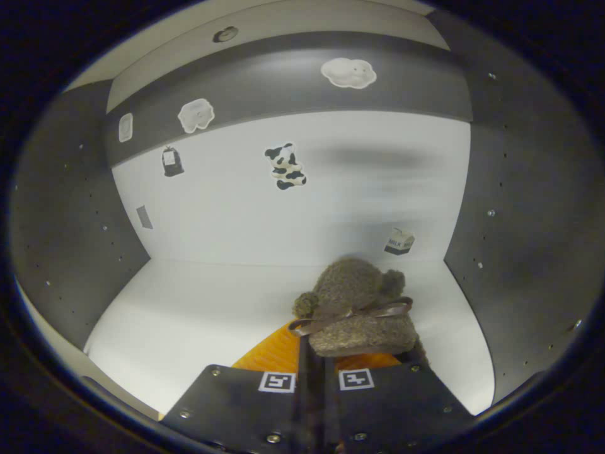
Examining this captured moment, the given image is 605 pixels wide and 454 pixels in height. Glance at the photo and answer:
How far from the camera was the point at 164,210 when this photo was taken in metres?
0.25

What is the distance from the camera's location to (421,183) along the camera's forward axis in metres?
0.18

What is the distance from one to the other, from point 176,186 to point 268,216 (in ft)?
0.44

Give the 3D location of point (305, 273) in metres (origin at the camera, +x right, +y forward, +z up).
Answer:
(0.003, 0.261, -0.070)

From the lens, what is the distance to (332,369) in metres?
0.07

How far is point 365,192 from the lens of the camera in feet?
0.66

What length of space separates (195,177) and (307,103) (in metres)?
0.16

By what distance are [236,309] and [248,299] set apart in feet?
0.07

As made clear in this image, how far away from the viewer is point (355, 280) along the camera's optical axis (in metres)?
0.13

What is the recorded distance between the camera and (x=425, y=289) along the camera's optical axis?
8.00 inches

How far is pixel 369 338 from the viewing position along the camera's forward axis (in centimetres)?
7.8

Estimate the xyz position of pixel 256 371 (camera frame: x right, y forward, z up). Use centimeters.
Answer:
(-2.0, 6.2, -6.7)

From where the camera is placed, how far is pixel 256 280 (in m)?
0.26

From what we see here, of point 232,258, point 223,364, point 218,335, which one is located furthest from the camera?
point 232,258

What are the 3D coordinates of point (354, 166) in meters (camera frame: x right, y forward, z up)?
(0.051, 0.187, 0.068)

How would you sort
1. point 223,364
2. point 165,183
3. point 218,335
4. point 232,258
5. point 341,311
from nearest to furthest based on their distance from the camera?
point 341,311
point 223,364
point 218,335
point 165,183
point 232,258

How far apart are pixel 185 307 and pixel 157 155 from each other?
0.748ft

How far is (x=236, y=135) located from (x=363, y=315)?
0.21 meters

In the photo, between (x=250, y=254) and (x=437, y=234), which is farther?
(x=250, y=254)

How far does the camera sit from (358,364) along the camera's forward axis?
6.9 cm

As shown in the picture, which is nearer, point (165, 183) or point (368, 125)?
point (368, 125)

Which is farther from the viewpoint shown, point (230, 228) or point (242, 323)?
point (230, 228)

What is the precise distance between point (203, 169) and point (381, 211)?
0.21 metres
